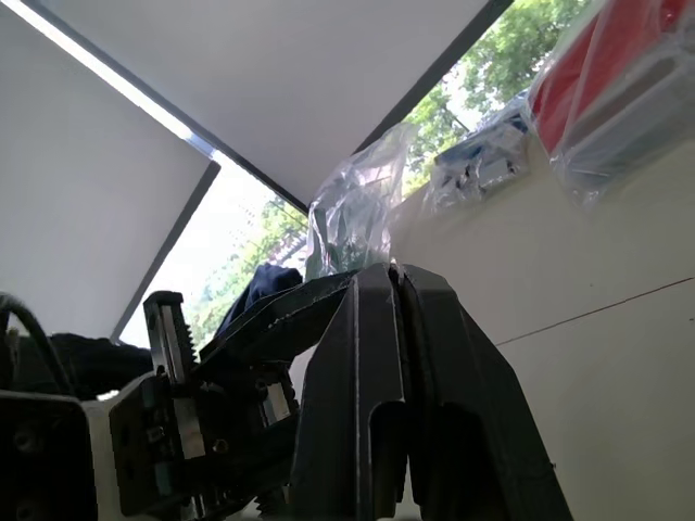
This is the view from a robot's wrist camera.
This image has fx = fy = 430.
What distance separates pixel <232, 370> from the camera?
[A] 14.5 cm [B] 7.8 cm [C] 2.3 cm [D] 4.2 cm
[A] 14.5 cm
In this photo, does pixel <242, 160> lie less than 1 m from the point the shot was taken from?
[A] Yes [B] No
[A] Yes
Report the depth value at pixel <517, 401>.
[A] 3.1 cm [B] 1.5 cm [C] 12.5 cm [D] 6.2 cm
[D] 6.2 cm
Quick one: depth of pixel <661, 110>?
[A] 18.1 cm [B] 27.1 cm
[B] 27.1 cm
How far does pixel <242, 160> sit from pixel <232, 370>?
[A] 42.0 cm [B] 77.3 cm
[B] 77.3 cm
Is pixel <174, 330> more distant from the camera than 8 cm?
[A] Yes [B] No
[A] Yes
